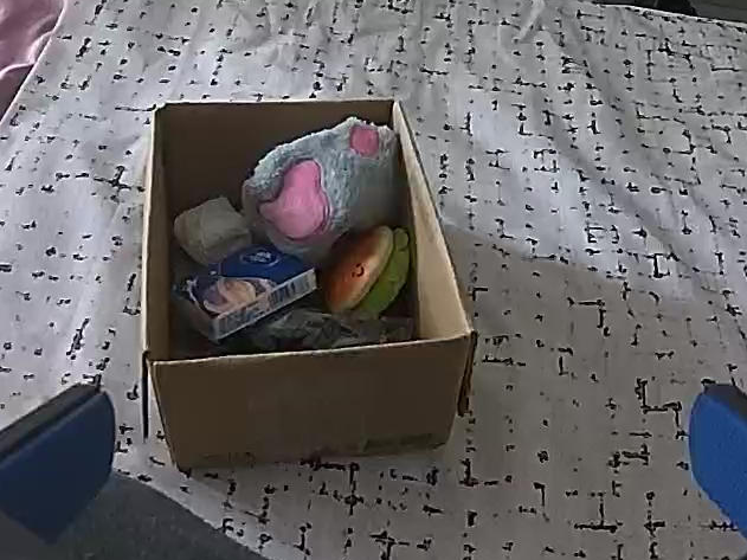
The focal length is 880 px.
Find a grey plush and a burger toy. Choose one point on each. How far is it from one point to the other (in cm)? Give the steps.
Grey plush: pixel (323, 186), depth ≈ 50.0 cm
Burger toy: pixel (371, 271), depth ≈ 49.8 cm
Offset across the image ≈ 5.5 cm
Depth offset = 50.0 − 49.8 = 0.2 cm
Straight-line distance = √(offset across the image² + depth offset²) = √(5.5² + 0.2²) = 5.5 cm
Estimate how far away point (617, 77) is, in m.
0.78
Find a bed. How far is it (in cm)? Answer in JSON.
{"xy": [655, 162], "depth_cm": 70.0}
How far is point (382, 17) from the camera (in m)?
0.80
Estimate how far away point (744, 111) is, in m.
0.76
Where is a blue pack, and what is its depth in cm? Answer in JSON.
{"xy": [246, 293], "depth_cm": 48.4}
